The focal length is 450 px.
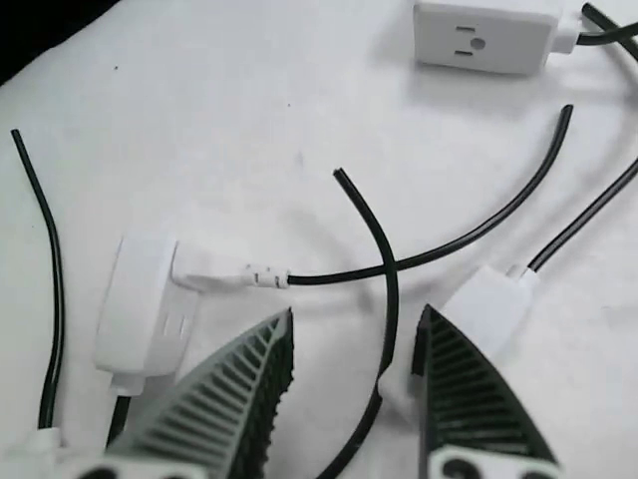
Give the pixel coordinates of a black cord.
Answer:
[392,298]

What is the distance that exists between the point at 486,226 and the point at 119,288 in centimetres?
12.0

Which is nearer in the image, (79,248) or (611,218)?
(611,218)

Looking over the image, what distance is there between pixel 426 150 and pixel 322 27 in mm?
72

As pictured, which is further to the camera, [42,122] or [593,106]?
[42,122]

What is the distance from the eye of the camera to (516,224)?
0.15m

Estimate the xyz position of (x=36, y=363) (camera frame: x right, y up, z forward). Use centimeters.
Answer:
(-10.7, -4.7, 17.1)

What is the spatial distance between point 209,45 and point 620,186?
168mm

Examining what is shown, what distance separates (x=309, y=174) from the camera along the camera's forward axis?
0.561ft

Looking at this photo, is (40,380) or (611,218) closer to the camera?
(611,218)

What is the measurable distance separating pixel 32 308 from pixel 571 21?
8.72 inches

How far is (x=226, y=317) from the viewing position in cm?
16.1

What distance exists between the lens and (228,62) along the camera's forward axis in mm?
194

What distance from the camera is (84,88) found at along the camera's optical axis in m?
0.20

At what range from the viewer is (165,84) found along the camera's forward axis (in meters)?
0.20

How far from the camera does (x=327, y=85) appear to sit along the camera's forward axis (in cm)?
18.1

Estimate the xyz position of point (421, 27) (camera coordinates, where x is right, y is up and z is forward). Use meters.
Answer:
(0.036, 0.075, 0.160)

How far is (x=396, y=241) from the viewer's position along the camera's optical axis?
0.514 ft
